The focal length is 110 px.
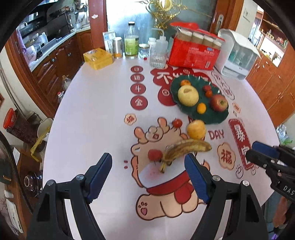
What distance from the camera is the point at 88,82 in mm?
403

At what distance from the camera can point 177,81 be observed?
39.8cm

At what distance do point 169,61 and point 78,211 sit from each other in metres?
0.588

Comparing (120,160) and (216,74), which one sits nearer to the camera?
(120,160)

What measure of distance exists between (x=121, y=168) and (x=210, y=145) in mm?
239

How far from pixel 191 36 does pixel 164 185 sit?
57.6 centimetres

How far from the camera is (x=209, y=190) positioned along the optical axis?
62mm

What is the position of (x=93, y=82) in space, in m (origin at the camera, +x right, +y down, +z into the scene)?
(-0.217, -0.172, 0.402)

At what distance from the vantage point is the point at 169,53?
1.502ft

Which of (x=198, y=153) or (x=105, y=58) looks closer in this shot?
(x=198, y=153)

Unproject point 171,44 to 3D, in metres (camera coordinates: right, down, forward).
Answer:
(0.116, -0.383, 0.430)

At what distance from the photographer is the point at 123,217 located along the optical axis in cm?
19.2

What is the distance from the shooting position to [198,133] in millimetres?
267

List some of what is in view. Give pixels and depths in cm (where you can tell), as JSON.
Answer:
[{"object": "dark green plate", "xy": [217, 118], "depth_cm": 33.8}, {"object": "small mandarin", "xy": [184, 82]}, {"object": "glass", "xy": [157, 59]}, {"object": "yellow box", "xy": [97, 58], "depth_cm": 42.8}, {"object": "cherry tomato", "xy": [177, 123], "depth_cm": 30.4}, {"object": "yellow pear", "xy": [188, 96], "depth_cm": 31.7}]

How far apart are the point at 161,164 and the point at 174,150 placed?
0.148 ft

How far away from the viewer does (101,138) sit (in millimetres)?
288

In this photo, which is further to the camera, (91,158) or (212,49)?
(212,49)

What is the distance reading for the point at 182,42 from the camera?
369 millimetres
